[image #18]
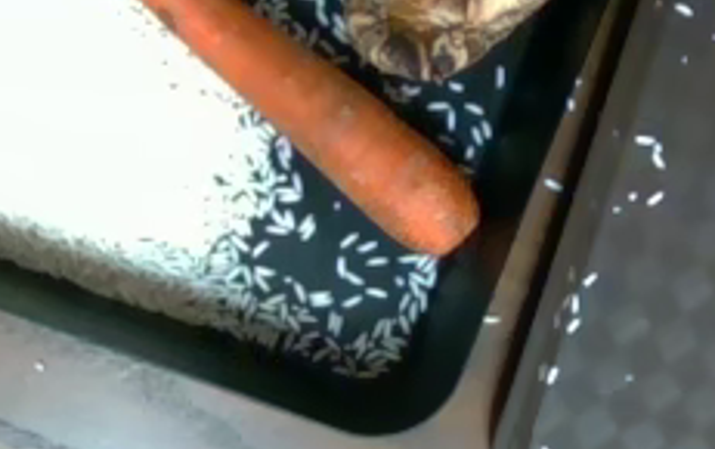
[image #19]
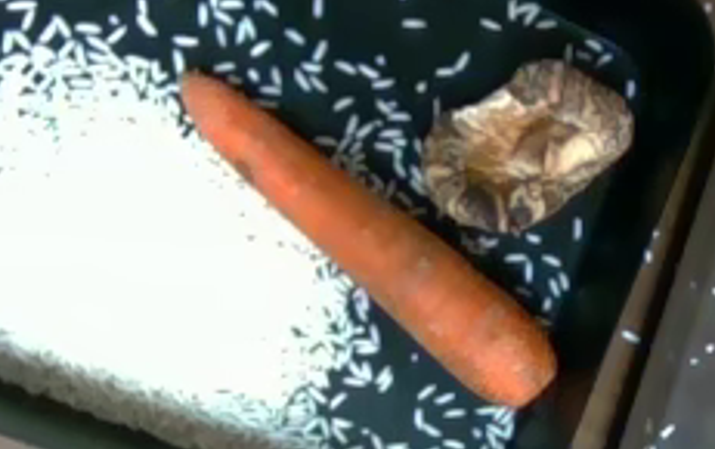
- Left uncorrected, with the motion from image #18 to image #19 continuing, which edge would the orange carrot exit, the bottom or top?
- bottom
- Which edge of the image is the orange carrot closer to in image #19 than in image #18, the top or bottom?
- bottom
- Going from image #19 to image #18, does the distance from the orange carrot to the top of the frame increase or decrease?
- decrease
